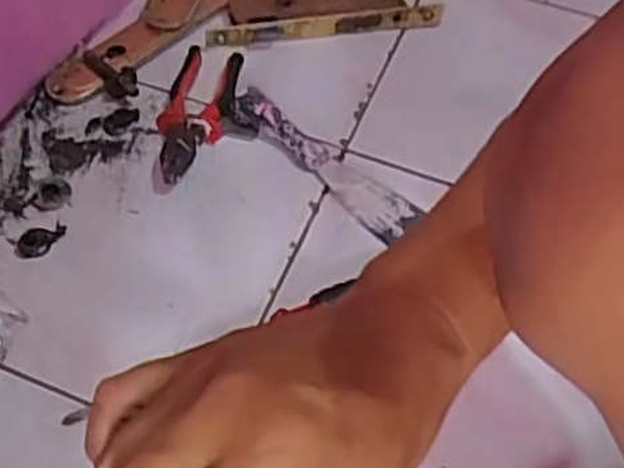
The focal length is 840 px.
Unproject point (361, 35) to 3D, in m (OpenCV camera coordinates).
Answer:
(0.048, -0.195, 0.827)

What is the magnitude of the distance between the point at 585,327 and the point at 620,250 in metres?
0.032

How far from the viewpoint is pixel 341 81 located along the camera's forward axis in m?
0.814

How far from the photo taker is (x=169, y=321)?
1.969ft

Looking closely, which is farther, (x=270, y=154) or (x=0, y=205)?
(x=270, y=154)

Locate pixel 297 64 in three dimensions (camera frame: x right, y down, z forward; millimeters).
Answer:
(-15, -164, 806)

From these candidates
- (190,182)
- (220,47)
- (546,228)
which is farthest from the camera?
(220,47)

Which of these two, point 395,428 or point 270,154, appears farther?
point 270,154

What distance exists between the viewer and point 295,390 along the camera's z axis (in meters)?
0.268

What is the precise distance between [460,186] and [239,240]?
0.319 metres

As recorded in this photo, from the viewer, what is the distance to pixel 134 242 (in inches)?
25.13

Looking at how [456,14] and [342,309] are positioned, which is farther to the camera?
[456,14]

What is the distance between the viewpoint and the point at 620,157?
195 mm

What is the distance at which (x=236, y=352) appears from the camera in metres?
0.287

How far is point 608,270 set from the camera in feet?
0.657

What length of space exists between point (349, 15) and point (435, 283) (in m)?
0.547

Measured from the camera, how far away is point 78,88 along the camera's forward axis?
73.3 cm

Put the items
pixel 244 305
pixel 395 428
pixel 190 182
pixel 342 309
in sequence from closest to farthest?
pixel 395 428
pixel 342 309
pixel 244 305
pixel 190 182

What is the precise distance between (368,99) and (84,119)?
0.260 metres

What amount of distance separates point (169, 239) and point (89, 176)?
0.092m

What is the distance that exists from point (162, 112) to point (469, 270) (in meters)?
0.454

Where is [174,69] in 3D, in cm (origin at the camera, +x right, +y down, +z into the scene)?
(-12.7, -15.2, 76.5)

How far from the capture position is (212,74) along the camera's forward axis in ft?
2.627
